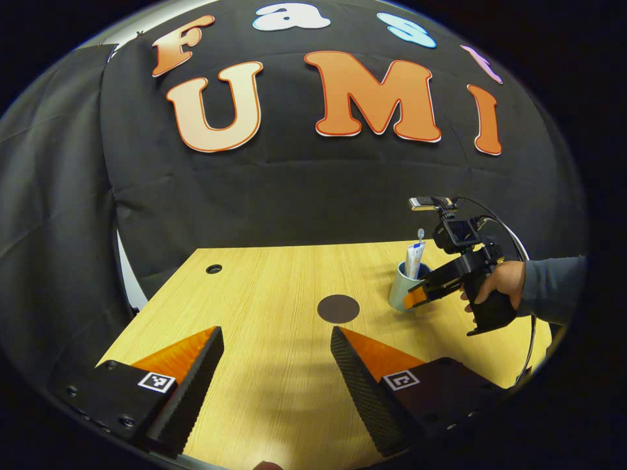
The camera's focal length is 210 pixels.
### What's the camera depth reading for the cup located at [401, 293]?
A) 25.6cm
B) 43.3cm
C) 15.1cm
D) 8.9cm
B

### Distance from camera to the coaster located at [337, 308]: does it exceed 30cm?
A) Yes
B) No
A

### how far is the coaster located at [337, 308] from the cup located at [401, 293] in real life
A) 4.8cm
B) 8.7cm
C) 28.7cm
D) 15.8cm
D

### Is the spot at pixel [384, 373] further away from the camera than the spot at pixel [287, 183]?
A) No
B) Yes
A

